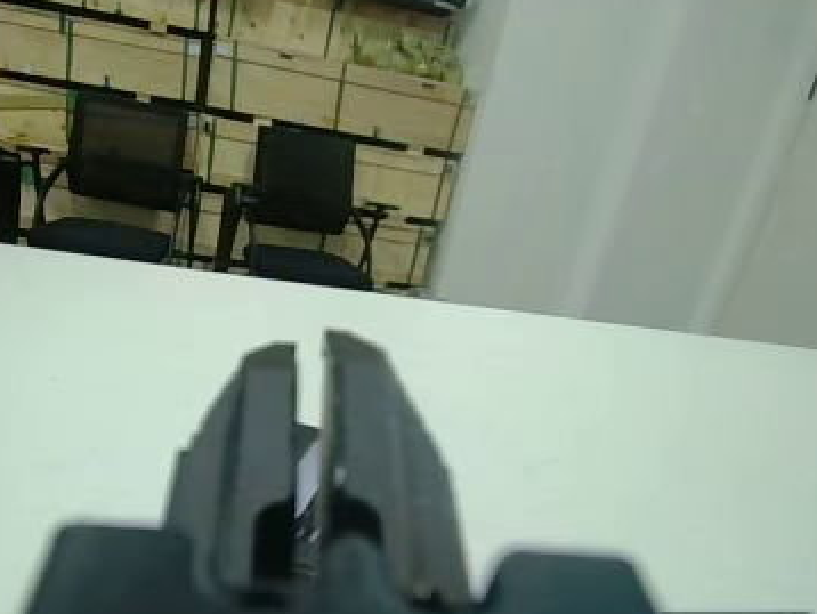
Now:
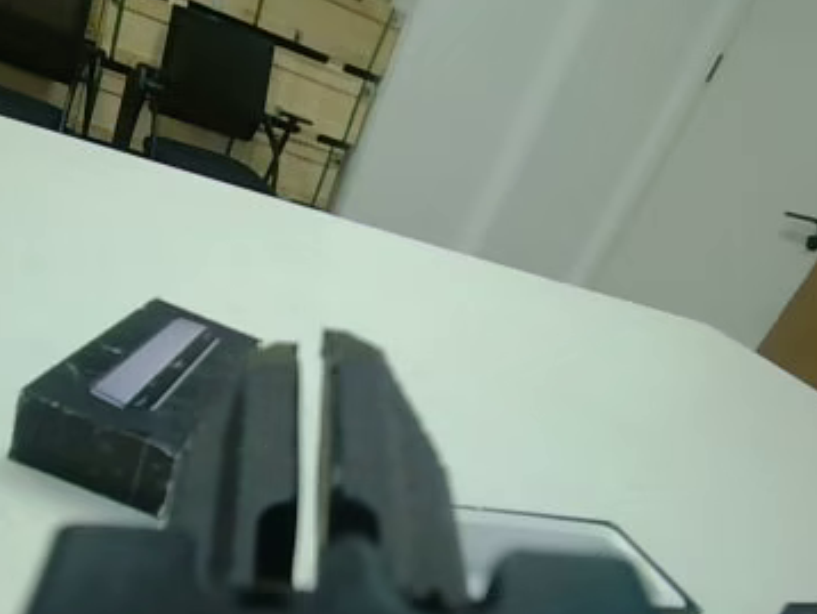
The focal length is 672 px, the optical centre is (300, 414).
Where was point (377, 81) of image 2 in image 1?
[458, 158]
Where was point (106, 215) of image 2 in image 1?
[225, 340]
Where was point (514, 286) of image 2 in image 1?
[638, 347]
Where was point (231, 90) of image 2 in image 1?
[319, 191]
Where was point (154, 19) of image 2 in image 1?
[242, 141]
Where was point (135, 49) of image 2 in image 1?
[229, 170]
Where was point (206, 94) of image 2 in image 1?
[296, 199]
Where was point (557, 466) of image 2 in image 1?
[728, 550]
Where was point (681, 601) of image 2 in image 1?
out of view
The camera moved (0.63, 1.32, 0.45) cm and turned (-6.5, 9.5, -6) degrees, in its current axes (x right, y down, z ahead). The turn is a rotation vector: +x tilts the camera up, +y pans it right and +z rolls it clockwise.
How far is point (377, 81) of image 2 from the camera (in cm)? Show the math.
Same point in image 1: (458, 158)
Lens distortion: small
Corrected for the turn = (458, 158) rotated by (6.5, -9.5, 6) degrees = (379, 88)
Shift in y = 88 − 81 = 7 px, too small to triangulate
Depth ≈ 168.2 cm
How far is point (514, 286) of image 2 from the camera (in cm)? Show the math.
Same point in image 1: (638, 347)
Lens distortion: small
Corrected for the turn = (638, 347) rotated by (6.5, -9.5, 6) degrees = (520, 304)
Shift in y = 304 − 286 = 18 px
Pixels from centre = 304 − 414 = -110 px
Depth = (focal length × move down − pixels from centre × move ahead) / shift = (672 × 1.32 − (-110) × 0.45) / 18 = (887.04 − (-49.5)) / 18 = 936.54 / 18 = 52.0 cm
